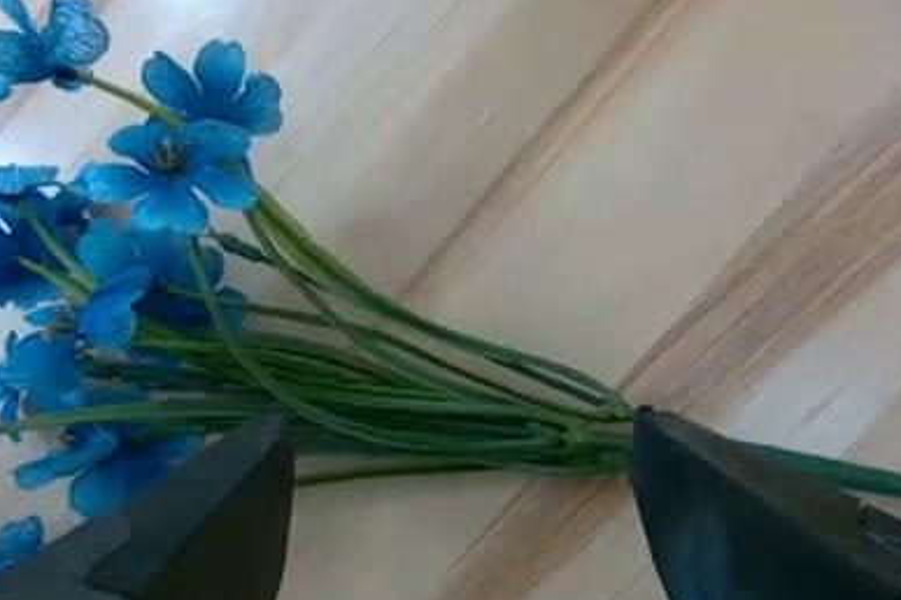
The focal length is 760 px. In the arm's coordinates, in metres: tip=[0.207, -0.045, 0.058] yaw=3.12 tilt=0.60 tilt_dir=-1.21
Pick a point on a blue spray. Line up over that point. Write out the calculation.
Blue spray: at (101, 266)
Going straight down, the gripper lands at: (514, 449)
Error right in the picture ~ -0.096 m
Error up in the picture ~ 0.043 m
Picture right, in the arm's axes = (cos(yaw), sin(yaw)) = (cos(3.12), sin(3.12)) = (-1.000, 0.022)
Picture up, in the arm's axes = (-sin(yaw), cos(yaw)) = (-0.022, -1.000)
Move = error right * picture right + error up * picture up = -0.096 * (-1.000, 0.022) + 0.043 * (-0.022, -1.000) = (0.095, -0.045) m
Goal = tip + move = (0.207, -0.045) + (0.095, -0.045) = (0.302, -0.090) m
Length of the move = sqrt(0.095**2 + (-0.045)**2) = 0.105 m
Lined up already (within 0.02 m)? 0.105 >= 0.02, so no
